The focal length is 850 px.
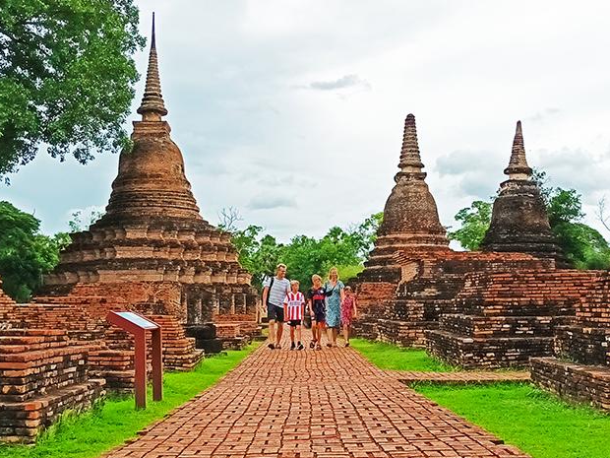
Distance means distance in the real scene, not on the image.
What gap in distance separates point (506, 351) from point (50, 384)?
251 inches

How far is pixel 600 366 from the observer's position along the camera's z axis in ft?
24.9

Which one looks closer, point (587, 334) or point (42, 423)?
point (42, 423)

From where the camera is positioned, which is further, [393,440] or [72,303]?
[72,303]

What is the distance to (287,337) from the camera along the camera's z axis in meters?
25.0

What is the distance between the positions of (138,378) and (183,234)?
1949 centimetres

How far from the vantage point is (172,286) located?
25.2 m

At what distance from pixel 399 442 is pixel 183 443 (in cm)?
151

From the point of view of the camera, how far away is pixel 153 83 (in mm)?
29231

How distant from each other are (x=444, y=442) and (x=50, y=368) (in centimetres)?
311

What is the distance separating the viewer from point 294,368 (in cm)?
1243

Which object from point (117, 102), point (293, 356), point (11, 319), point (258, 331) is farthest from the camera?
point (258, 331)

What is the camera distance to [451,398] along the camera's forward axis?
8.50m

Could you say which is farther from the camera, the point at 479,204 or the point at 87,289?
the point at 479,204

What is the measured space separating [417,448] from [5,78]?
13.4m

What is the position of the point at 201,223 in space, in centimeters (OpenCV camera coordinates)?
(-344, -20, 2816)

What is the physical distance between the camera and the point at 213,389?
31.9ft

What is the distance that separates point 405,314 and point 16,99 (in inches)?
339

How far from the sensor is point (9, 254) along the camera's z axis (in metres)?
28.7

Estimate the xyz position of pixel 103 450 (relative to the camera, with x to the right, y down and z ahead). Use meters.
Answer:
(-1.38, 1.52, 5.82)

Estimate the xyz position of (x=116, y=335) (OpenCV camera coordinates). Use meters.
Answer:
(-2.37, 1.34, 10.68)

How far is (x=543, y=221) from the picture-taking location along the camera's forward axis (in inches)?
1118

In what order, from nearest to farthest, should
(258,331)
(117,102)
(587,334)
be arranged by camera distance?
(587,334) → (117,102) → (258,331)
